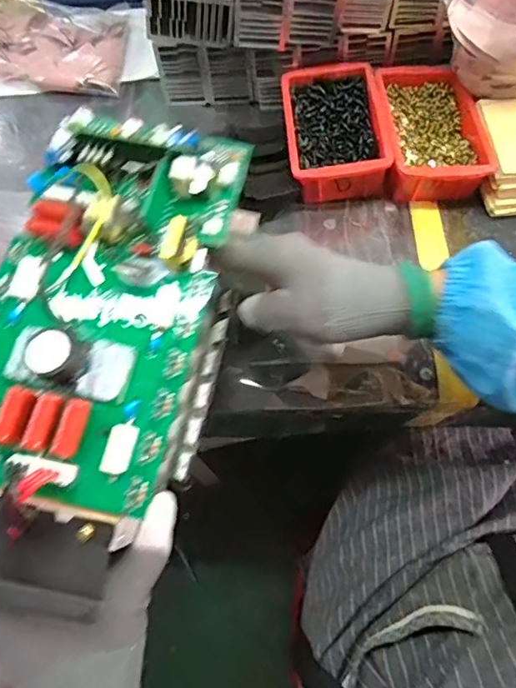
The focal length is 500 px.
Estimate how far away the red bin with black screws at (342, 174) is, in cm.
52.8
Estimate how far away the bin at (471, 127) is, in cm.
52.7
